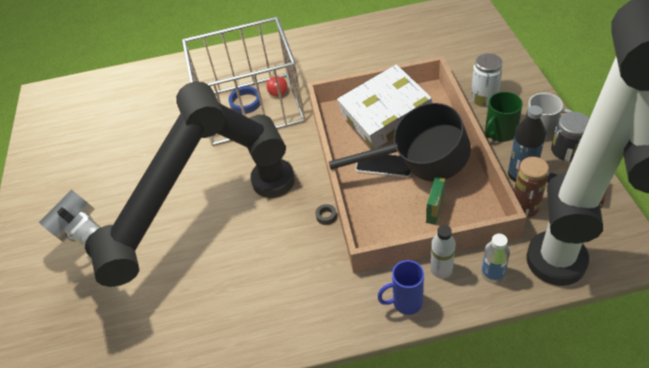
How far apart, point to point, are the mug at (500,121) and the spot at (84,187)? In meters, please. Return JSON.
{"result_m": 1.1}
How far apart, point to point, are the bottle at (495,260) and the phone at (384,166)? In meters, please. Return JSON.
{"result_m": 0.4}
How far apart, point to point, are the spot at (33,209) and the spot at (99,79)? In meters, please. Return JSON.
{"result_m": 0.5}
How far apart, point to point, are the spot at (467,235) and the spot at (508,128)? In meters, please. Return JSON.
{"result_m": 0.4}
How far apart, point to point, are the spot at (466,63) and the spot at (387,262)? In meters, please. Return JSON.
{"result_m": 0.8}
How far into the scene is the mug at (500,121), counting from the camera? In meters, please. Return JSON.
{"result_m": 1.5}
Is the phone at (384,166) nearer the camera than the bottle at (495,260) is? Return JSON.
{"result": false}
